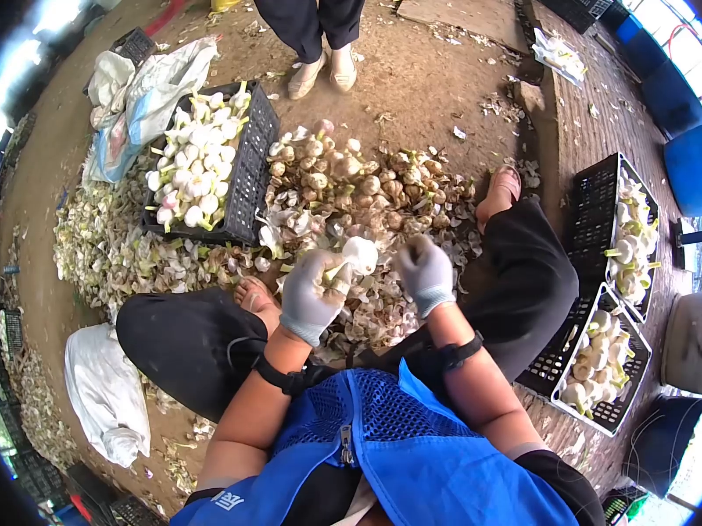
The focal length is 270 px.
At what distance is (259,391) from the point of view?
31.8cm

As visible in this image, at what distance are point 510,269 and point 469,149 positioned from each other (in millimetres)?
538

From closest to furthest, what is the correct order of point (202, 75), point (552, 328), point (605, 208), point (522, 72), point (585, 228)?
point (552, 328)
point (605, 208)
point (585, 228)
point (202, 75)
point (522, 72)

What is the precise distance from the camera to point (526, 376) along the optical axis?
1.678 feet

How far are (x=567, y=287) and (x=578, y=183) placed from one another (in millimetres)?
619

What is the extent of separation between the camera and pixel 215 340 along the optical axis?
1.248 ft

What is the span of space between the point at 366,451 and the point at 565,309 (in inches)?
14.54

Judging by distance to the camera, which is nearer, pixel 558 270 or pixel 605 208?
pixel 558 270

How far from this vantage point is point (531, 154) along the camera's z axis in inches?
30.85

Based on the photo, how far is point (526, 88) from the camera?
29.94 inches

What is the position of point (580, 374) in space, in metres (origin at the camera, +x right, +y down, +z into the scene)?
(0.566, 0.280, 0.442)

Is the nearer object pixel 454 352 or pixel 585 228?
pixel 454 352

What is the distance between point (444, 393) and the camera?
0.369 metres

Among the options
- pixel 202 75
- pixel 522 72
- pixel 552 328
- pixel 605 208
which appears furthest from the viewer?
pixel 522 72

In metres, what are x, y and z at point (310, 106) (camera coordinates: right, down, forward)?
(-0.146, -0.536, 0.807)

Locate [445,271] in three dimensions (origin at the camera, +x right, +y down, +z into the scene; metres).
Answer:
(0.141, 0.012, 0.385)

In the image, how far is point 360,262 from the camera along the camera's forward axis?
365 mm

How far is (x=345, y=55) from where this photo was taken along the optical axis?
0.736 m

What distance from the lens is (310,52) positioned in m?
0.642

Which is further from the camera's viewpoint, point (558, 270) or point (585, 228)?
point (585, 228)

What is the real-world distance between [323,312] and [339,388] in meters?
0.098

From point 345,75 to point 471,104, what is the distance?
0.477 metres

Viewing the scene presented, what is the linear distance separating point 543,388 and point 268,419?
55.2 cm
